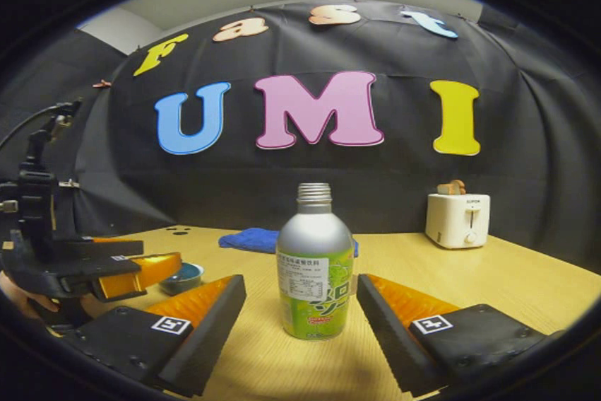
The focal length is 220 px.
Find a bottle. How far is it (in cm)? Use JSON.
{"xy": [314, 246], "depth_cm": 15.8}
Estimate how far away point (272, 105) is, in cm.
61.7
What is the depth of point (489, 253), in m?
0.373
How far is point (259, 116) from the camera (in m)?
0.635
